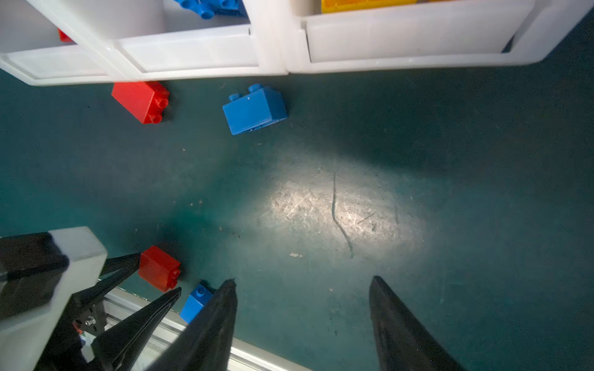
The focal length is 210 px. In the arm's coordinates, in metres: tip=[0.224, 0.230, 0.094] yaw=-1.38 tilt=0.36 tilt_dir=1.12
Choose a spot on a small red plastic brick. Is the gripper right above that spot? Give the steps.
Small red plastic brick: at (159, 267)
Going straight down, the gripper lands at: (324, 214)
Error right in the picture ≈ -0.171 m
Error up in the picture ≈ -0.072 m
Picture right, in the arm's axes = (cos(yaw), sin(yaw)) = (cos(-1.38), sin(-1.38)) = (0.190, -0.982)
Picture up, in the arm's axes = (-sin(yaw), cos(yaw)) = (0.982, 0.190)
Move = error right × picture right + error up × picture up = -0.171 × (0.190, -0.982) + (-0.072) × (0.982, 0.190) = (-0.103, 0.154) m
New position = tip + move = (0.224, 0.230) + (-0.103, 0.154) = (0.121, 0.384) m
Distance to move = √((-0.103)² + 0.154²) = 0.185 m
Lined up (within 0.02 m)? 0.185 ≥ 0.02, so no
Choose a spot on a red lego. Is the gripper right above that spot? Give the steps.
Red lego: at (143, 97)
Going straight down, the gripper lands at: (324, 214)
Error right in the picture ≈ -0.153 m
Error up in the picture ≈ 0.088 m
Picture right, in the arm's axes = (cos(yaw), sin(yaw)) = (cos(-1.38), sin(-1.38)) = (0.190, -0.982)
Picture up, in the arm's axes = (-sin(yaw), cos(yaw)) = (0.982, 0.190)
Move = error right × picture right + error up × picture up = -0.153 × (0.190, -0.982) + 0.088 × (0.982, 0.190) = (0.057, 0.167) m
New position = tip + move = (0.224, 0.230) + (0.057, 0.167) = (0.281, 0.397) m
Distance to move = √(0.057² + 0.167²) = 0.176 m
Lined up (within 0.02 m)? 0.176 ≥ 0.02, so no
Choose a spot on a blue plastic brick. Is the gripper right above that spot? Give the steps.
Blue plastic brick: at (256, 110)
Going straight down, the gripper lands at: (324, 214)
Error right in the picture ≈ -0.041 m
Error up in the picture ≈ 0.077 m
Picture right, in the arm's axes = (cos(yaw), sin(yaw)) = (cos(-1.38), sin(-1.38)) = (0.190, -0.982)
Picture up, in the arm's axes = (-sin(yaw), cos(yaw)) = (0.982, 0.190)
Move = error right × picture right + error up × picture up = -0.041 × (0.190, -0.982) + 0.077 × (0.982, 0.190) = (0.068, 0.055) m
New position = tip + move = (0.224, 0.230) + (0.068, 0.055) = (0.292, 0.285) m
Distance to move = √(0.068² + 0.055²) = 0.087 m
Lined up (within 0.02 m)? 0.087 ≥ 0.02, so no
